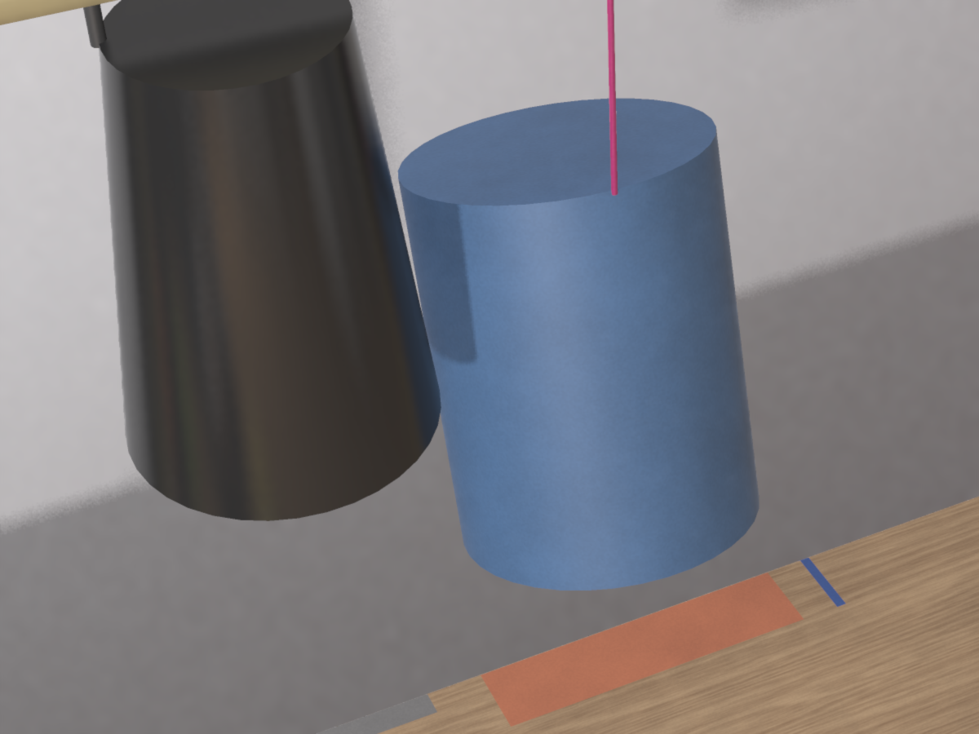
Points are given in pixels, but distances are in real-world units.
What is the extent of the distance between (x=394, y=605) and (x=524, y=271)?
0.745 meters

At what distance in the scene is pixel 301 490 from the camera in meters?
0.460

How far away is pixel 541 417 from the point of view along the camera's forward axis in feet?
1.688

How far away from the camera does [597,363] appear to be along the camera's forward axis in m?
0.507

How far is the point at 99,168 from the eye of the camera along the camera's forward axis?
38.54 inches

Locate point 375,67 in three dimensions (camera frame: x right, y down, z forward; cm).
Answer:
(-5.4, -14.3, 100.8)

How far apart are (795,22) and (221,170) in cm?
72.6

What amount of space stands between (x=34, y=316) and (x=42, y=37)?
0.147 meters

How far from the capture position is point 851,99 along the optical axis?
114.3cm

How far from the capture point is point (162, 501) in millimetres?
1109

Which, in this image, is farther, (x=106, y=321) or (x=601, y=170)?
(x=106, y=321)

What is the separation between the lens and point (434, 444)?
116.4cm

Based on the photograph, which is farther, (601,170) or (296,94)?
(601,170)

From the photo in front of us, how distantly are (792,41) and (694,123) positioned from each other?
0.594m

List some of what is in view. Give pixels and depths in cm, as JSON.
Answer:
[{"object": "cup", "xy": [259, 260], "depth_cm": 42.8}]

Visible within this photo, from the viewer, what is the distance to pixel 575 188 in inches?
19.55

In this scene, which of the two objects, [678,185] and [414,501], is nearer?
[678,185]

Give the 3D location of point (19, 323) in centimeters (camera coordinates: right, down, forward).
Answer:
(-22.4, -2.1, 101.0)
